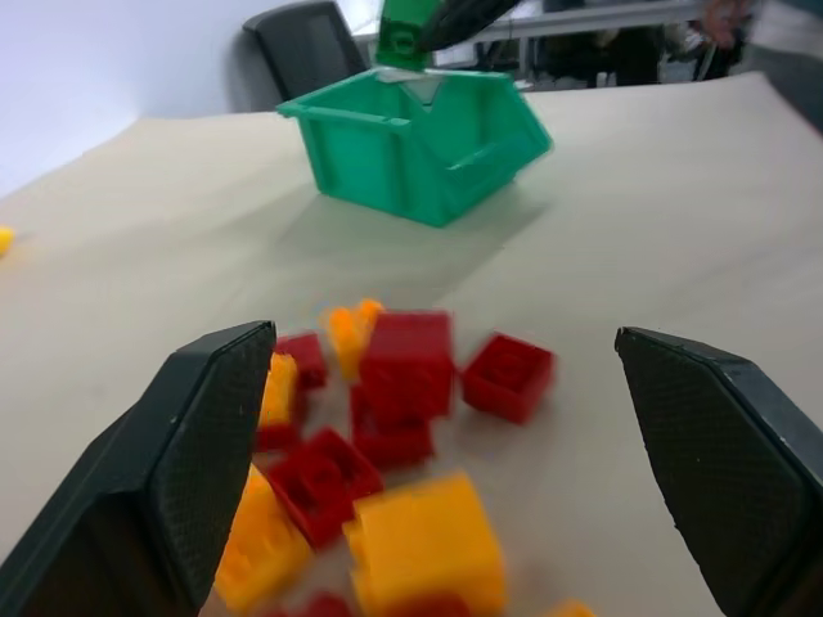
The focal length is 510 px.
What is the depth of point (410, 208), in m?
0.397
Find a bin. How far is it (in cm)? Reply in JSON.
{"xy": [412, 154], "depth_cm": 36.1}
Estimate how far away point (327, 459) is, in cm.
19.7
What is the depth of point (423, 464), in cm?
21.6
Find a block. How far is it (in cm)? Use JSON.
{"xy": [408, 26], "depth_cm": 29.2}
